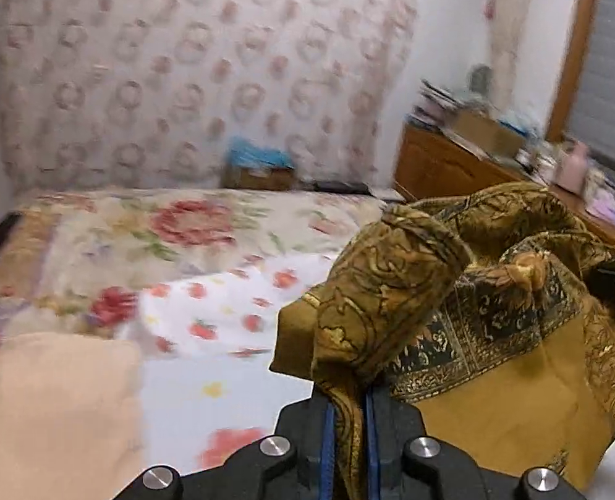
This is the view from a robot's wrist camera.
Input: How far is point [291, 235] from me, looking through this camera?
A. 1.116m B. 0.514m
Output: A
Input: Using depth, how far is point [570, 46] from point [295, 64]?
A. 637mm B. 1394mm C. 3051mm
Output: B
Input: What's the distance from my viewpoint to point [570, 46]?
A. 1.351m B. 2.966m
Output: A
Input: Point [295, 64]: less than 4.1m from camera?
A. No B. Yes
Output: B
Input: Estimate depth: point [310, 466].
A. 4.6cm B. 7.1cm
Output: B
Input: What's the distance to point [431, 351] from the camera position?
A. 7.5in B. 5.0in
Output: B
